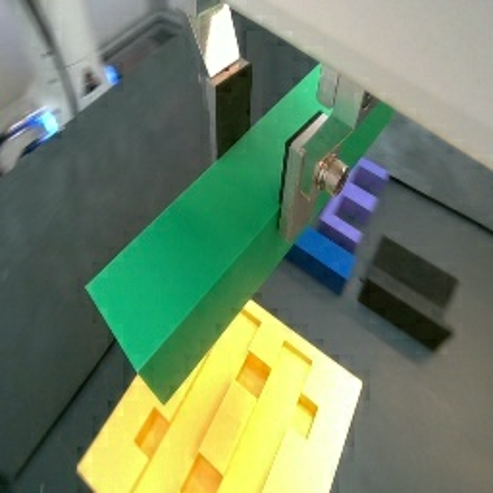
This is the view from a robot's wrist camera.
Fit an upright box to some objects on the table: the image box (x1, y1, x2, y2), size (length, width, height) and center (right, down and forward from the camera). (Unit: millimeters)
black block: [358, 237, 458, 349], [116, 91, 48], [244, 50, 454] mm

